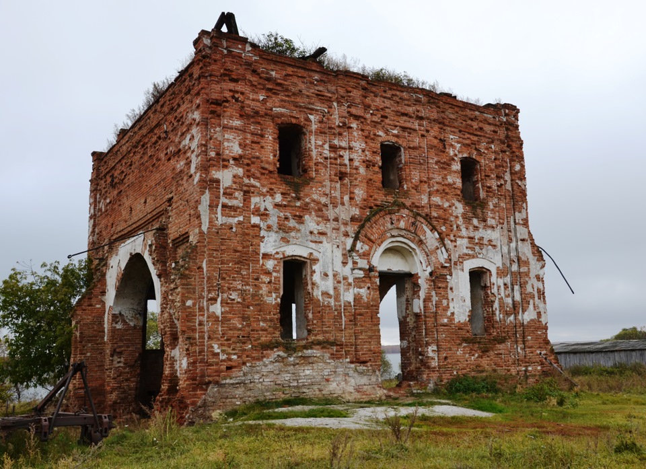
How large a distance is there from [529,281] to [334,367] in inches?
255

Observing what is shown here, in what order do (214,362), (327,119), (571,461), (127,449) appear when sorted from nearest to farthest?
(571,461), (127,449), (214,362), (327,119)

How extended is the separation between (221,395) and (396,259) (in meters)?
5.25

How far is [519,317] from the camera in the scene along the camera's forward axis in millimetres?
15414

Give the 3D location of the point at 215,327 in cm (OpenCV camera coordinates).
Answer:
(-198, 172, 1115)

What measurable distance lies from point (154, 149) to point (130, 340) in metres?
5.03

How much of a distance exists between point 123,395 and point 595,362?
55.6ft

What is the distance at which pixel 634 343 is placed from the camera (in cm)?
2266

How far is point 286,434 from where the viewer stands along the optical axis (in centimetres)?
859

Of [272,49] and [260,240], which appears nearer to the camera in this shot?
[260,240]

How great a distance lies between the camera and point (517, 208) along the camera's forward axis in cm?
1619

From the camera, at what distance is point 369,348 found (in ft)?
42.0

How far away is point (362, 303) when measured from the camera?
12938 millimetres

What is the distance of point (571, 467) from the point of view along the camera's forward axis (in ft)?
21.7

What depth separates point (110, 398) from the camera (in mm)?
14805

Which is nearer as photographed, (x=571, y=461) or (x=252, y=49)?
(x=571, y=461)

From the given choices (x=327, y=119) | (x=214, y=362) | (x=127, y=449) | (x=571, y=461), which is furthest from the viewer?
(x=327, y=119)

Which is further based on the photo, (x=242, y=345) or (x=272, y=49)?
(x=272, y=49)

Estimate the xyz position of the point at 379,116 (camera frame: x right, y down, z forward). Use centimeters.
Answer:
(133, -278, 1426)

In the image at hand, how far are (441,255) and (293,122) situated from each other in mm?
4690

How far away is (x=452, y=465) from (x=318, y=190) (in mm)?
7424

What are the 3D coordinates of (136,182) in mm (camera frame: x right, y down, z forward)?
(-4710, -1329, 15281)

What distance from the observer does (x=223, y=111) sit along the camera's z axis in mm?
12094
